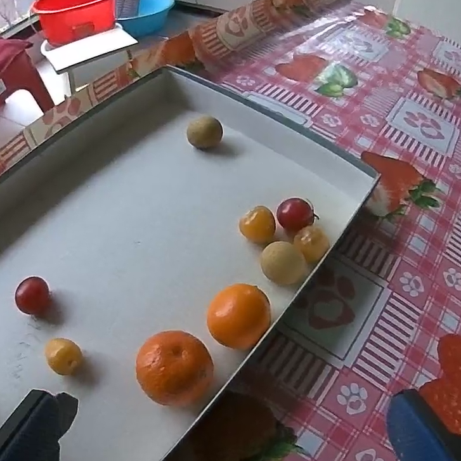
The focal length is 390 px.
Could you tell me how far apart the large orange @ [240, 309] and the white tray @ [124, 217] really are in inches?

4.0

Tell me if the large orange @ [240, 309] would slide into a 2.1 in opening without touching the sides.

yes

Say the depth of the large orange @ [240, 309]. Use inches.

7.1

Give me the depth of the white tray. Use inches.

9.1

